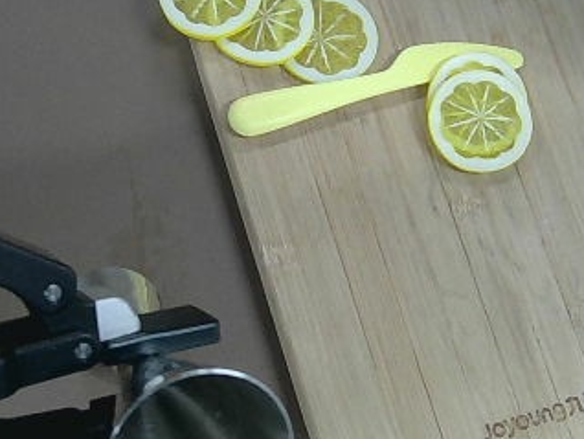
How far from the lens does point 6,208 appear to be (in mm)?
443

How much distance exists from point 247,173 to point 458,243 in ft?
0.391

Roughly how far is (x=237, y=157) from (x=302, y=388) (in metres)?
0.127

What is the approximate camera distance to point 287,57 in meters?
0.463

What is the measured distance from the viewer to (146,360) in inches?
9.05

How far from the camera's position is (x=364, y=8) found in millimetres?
488

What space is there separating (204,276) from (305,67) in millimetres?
126

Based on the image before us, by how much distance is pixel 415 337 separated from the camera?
1.456 feet

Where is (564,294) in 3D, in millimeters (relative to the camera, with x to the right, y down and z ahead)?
(146, 41, 463)

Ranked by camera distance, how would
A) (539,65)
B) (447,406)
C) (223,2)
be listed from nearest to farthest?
(447,406) → (223,2) → (539,65)

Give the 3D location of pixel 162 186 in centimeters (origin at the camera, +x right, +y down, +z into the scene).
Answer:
(-7.0, -1.8, 46.0)

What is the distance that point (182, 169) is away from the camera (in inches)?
18.29

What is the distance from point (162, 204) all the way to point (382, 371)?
0.147 meters

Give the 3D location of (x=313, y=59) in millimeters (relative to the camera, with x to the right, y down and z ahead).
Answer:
(11, -87, 470)

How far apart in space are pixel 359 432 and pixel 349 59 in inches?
7.91

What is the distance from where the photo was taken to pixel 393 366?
0.438m

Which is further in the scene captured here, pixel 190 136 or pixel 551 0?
pixel 551 0

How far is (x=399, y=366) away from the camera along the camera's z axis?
17.26 inches

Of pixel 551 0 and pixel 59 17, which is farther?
pixel 551 0

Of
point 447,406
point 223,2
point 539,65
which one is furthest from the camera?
point 539,65

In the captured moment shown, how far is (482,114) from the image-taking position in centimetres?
47.3

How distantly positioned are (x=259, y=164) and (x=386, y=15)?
4.54 inches

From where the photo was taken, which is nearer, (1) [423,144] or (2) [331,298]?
(2) [331,298]
